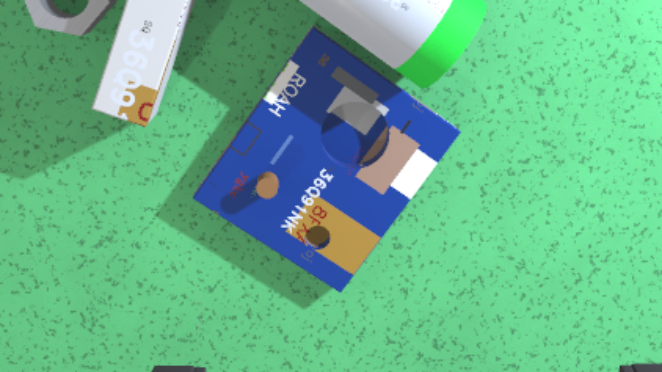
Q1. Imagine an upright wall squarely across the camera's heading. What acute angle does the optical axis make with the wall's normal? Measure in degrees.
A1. 73 deg

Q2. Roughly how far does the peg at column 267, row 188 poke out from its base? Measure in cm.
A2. 1.0 centimeters

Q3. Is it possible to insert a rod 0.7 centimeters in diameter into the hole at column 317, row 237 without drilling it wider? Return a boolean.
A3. true

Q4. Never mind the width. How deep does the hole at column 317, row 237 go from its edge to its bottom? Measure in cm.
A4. 0.7 centimeters

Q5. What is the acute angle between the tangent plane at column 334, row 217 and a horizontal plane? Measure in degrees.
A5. 0 deg

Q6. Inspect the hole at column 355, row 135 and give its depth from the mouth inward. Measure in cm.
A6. 0.9 centimeters

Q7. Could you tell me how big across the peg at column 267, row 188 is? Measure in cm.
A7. 0.9 centimeters

